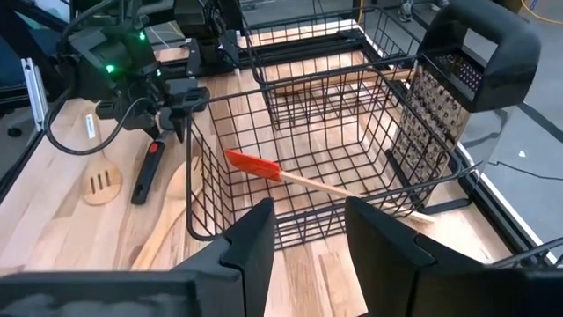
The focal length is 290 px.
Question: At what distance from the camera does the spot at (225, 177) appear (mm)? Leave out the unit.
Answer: 472

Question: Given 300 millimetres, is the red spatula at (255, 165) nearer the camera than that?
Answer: Nope.

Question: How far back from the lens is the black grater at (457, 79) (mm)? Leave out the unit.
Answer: 289

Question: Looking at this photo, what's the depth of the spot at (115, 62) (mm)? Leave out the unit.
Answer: 355

